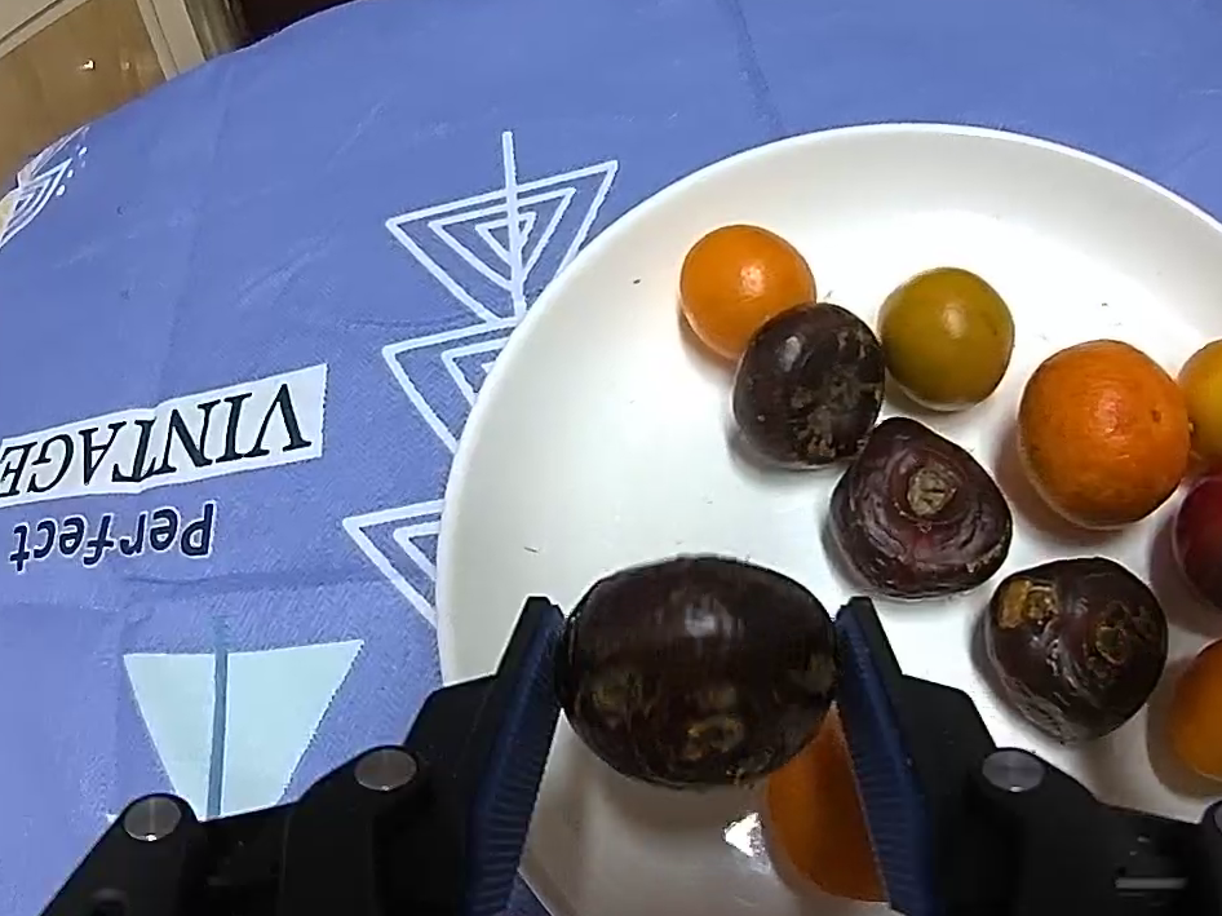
(1) Down or up in the picture: which way must the white plate at [593, 458] go to end up at the blue cloth at [306, 202]?
Solution: up
(2) Vertically in the frame, which direction is the white plate at [593, 458] from the dark brown wrinkled fruit at [702, 662]: down or up?
Solution: up
(3) Looking at the gripper camera image, is the dark brown wrinkled fruit at [702, 662] narrower than 2 cm?
Solution: Nope
(4) Taking the blue cloth at [306, 202] as the fixed target, in which direction, right or left, must the white plate at [593, 458] travel within the frame?
Solution: left
(5) If someone dragged the dark brown wrinkled fruit at [702, 662] to the white plate at [593, 458], would that drag bring the object closer to the camera or farther from it?
Solution: farther
(6) The dark brown wrinkled fruit at [702, 662] is fixed in place; which horizontal direction should the blue cloth at [306, 202] be shifted to reach it?
Solution: right
(7) If the robot picked up the blue cloth at [306, 202] and carried it to the dark brown wrinkled fruit at [702, 662], would that object end up farther from the camera or closer to it than where it started?
Solution: closer
